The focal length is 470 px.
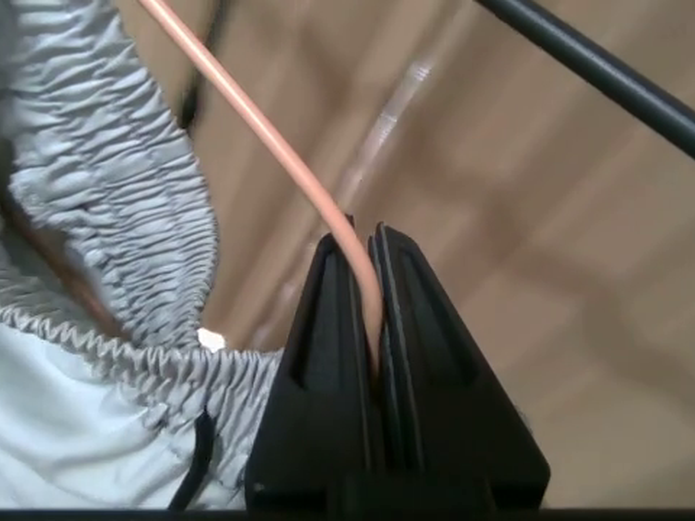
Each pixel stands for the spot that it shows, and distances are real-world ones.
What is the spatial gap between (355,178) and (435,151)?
0.160 metres

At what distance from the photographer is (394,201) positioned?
75.9 cm

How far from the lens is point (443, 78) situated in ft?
2.082

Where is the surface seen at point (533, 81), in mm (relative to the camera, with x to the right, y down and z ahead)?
(229, -220, 585)

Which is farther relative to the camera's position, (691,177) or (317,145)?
(317,145)

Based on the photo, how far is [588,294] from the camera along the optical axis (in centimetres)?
67.2

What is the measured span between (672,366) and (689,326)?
6.8 centimetres

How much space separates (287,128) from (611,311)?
57.6 centimetres

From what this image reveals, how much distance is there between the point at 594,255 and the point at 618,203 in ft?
0.259

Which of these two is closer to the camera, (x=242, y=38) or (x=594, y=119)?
(x=594, y=119)

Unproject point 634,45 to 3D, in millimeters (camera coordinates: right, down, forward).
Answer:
(314, -235, 521)

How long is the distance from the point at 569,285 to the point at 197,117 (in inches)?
28.84

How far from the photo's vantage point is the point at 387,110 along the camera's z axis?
71.0 centimetres

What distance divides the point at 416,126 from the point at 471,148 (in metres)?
0.086

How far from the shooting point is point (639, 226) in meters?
0.606

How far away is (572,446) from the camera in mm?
785

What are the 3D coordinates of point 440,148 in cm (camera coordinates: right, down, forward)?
(13.4, -16.0, 68.0)

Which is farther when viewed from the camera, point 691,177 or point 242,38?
point 242,38

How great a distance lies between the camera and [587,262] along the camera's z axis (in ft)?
2.151

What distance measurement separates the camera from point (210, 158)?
97.8cm

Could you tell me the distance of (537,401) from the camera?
30.95 inches
